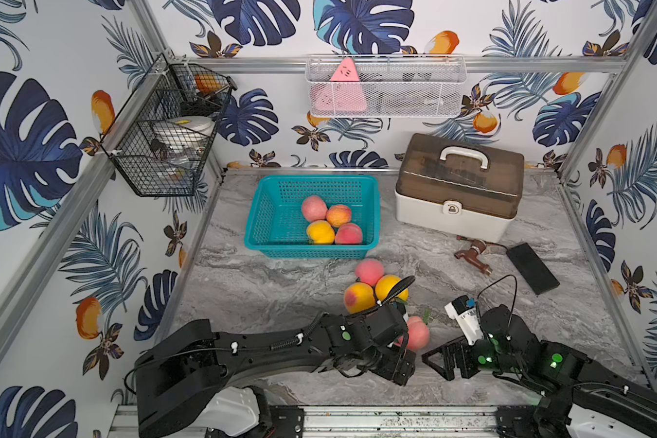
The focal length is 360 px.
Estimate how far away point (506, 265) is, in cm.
101.9
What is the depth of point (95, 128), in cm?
72.4
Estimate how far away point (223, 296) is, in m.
0.955
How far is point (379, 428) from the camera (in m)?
0.771
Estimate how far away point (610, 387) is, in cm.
53.2
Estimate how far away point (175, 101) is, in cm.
96.6
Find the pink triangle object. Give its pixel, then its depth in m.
(344, 92), 0.909 m
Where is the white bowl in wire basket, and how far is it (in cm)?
(181, 132), 81.1 cm
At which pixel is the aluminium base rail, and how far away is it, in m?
(281, 429), 0.752 m
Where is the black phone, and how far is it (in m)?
(538, 274), 0.982 m
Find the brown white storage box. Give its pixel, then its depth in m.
(470, 188), 0.915 m
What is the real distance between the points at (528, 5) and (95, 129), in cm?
98.0
